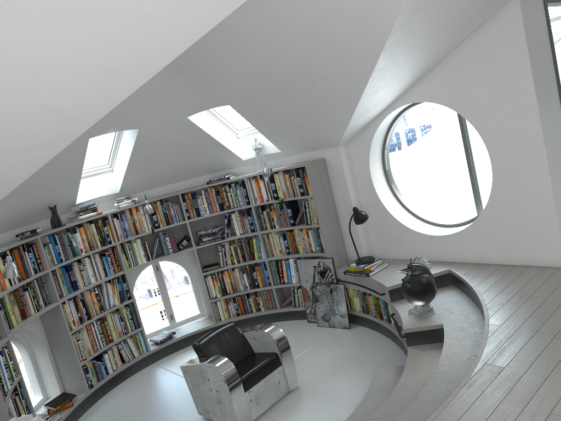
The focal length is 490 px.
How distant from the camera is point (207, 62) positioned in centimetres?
444

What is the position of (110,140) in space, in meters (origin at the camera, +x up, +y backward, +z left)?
(2.14, -18.64, 6.51)

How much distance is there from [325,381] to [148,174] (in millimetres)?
3384

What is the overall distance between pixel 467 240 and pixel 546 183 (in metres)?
1.03

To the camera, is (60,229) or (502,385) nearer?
(502,385)

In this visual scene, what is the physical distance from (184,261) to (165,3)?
5.25 metres

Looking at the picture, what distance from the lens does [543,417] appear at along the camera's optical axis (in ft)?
8.57

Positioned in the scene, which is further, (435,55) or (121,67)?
(435,55)

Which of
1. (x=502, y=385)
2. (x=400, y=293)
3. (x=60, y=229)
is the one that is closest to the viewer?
(x=502, y=385)

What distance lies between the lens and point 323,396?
181 inches

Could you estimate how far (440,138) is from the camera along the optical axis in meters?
24.2

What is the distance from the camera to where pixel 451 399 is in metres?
2.95

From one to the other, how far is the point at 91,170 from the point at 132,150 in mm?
750

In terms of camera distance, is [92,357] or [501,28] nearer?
[501,28]

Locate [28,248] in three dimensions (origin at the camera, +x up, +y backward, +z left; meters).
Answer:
(-0.57, -5.24, 2.71)

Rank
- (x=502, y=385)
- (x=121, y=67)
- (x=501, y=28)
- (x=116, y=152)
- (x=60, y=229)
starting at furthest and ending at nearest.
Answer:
(x=116, y=152) > (x=60, y=229) > (x=501, y=28) > (x=502, y=385) > (x=121, y=67)

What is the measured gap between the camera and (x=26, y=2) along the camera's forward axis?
64.4 inches

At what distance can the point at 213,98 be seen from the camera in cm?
518

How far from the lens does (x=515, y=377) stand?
3008 mm

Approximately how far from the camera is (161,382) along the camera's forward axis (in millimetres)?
5714

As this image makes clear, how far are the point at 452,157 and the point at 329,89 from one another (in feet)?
69.3

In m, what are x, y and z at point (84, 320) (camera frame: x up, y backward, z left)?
(-1.47, -5.72, 2.31)

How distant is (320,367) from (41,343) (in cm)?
317
